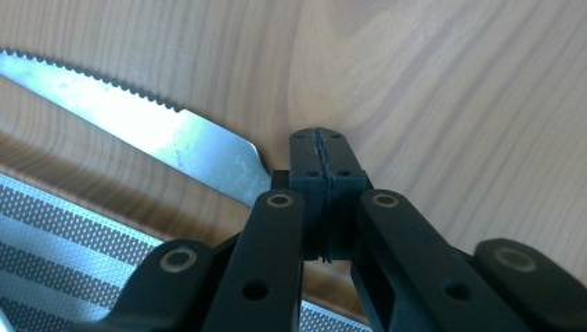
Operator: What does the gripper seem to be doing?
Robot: Picking up or placing the toothed metal blade
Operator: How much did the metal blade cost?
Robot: Can't tell from the photo
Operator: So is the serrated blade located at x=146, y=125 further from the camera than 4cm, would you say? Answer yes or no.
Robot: yes
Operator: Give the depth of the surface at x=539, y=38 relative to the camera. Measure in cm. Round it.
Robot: 10
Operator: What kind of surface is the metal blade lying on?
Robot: It is lying on a light brown surface with a wood-grain look.
